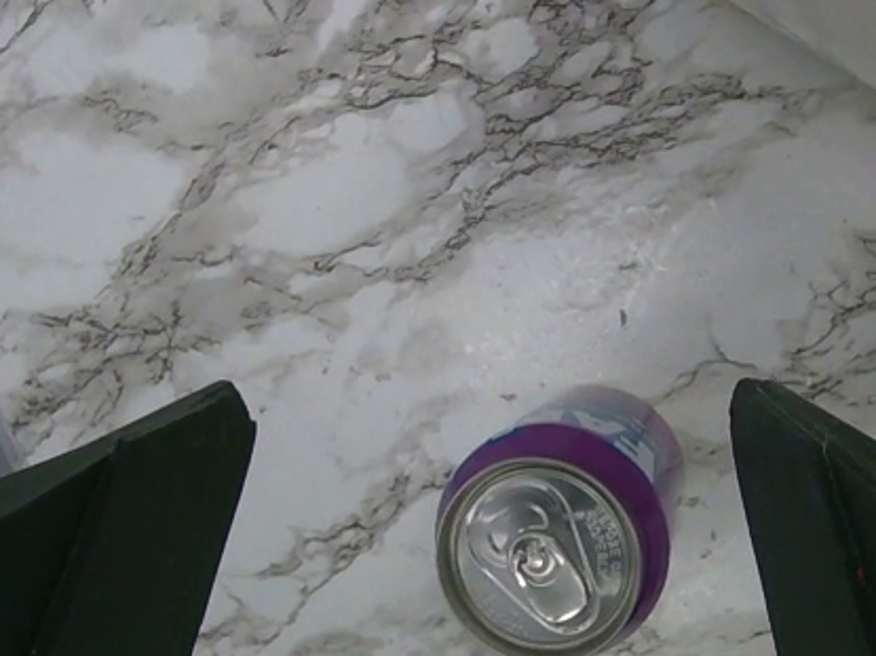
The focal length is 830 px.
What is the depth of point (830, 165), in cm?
30.2
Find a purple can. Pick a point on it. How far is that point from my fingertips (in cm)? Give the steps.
Where the fingertips would meet: pixel (488, 398), depth ≈ 14.9 cm
Purple can: pixel (556, 511), depth ≈ 21.1 cm
Ahead = object depth - fingertip depth = 21.1 - 14.9 = 6.2 cm
Right of the fingertips ≈ 1.4 cm
Down from the fingertips ≈ 3.6 cm
Straight-line distance = sqrt(ahead^2 + right^2 + down^2) = sqrt(6.2^2 + 1.4^2 + 3.6^2) = 7.3 cm
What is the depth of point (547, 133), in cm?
32.6
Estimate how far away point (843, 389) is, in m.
0.30
